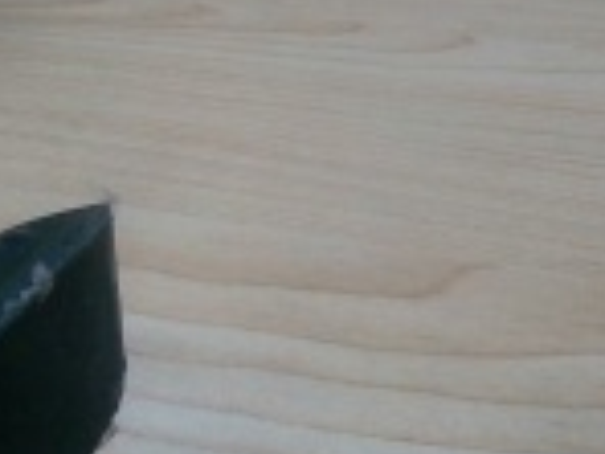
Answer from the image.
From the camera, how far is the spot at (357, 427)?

15.0cm

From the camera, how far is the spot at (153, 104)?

22.9cm

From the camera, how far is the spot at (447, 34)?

25.1cm

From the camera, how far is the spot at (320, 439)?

14.9cm

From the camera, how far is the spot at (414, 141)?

21.2cm

